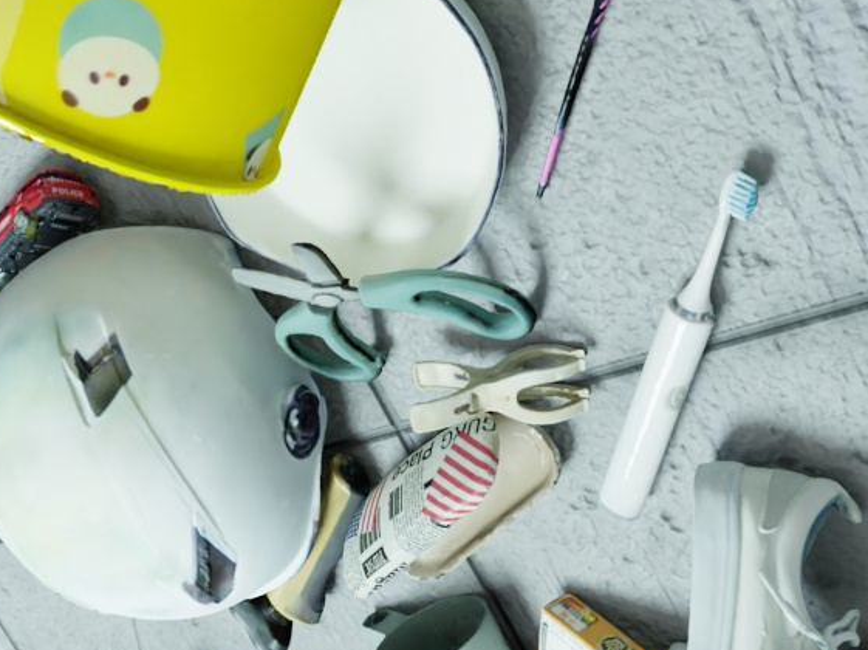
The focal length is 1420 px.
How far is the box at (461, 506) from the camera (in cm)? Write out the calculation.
Edges: (347, 590), (536, 426)
True span ≈ 14.7 cm
Apparent span = sqrt((536 - 347)^2 + (590 - 426)^2) = 250 px
Distance = focal length * true span / apparent span = 1420 * 14.7 / 250 = 83.5 cm
